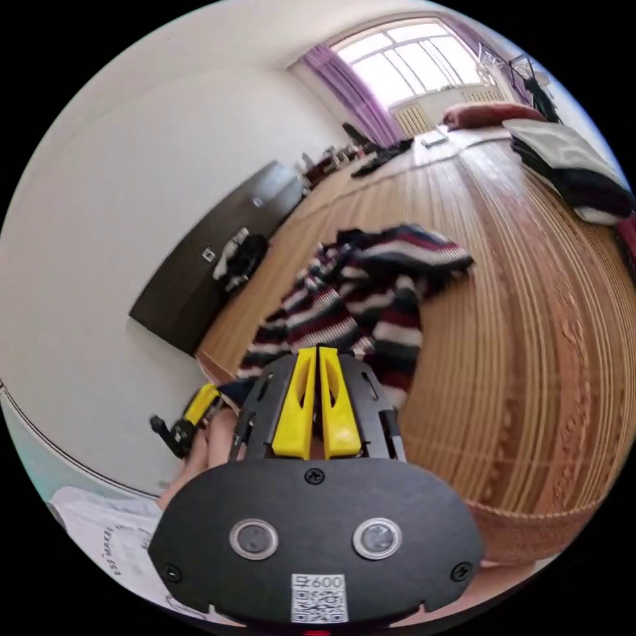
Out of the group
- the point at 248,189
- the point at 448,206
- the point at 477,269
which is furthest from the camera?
the point at 248,189

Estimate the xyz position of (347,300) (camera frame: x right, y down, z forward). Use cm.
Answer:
(6.9, -4.2, 43.8)

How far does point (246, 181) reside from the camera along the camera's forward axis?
1682 millimetres

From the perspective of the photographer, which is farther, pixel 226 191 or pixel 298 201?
pixel 298 201

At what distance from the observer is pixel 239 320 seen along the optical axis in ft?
3.06

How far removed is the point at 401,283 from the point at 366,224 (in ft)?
1.29

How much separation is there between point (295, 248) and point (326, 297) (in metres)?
0.59

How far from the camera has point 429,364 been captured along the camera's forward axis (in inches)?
10.30

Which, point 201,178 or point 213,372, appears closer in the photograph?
point 213,372

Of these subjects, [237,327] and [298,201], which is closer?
[237,327]

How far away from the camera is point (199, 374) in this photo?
142.8cm

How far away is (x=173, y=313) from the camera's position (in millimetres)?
1261

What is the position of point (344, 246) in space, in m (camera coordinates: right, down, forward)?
(0.083, -0.222, 0.562)

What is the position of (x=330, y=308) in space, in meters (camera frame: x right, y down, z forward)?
(0.029, -0.023, 0.450)

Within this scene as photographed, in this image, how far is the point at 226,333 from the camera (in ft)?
3.16

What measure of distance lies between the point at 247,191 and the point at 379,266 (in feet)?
6.59

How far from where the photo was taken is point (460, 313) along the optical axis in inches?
10.44

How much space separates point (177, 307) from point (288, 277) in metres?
1.12

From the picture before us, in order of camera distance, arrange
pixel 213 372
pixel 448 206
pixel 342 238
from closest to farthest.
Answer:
pixel 448 206, pixel 342 238, pixel 213 372

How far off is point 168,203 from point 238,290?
1.15 metres

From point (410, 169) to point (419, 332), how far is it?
872 mm

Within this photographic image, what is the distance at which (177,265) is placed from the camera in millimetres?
1291

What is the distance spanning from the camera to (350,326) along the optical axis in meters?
0.39
